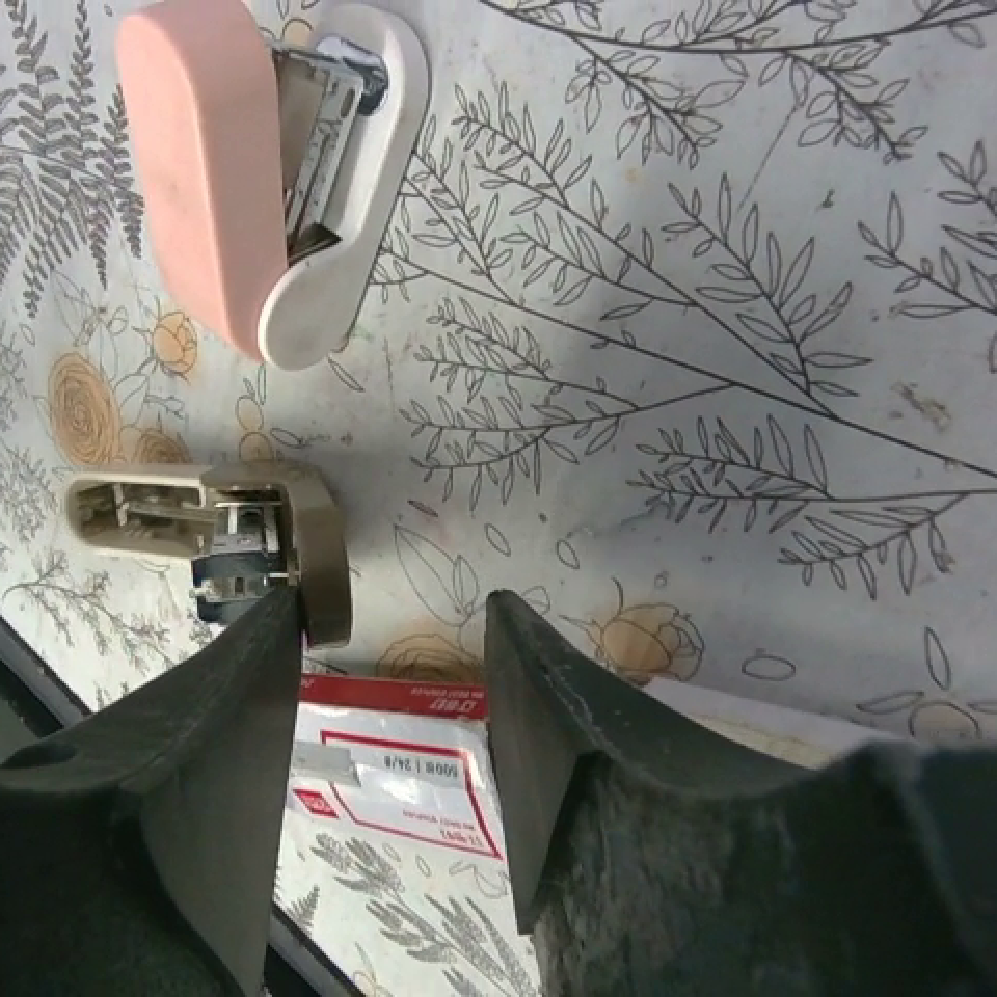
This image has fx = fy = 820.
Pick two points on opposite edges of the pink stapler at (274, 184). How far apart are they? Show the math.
True size ≈ 4.7 cm
Endpoints: (142, 184), (399, 184)
Size in the image = 399 - 142 = 257 px
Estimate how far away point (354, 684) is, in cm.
18.7
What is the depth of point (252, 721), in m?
0.10
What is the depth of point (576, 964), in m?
0.07
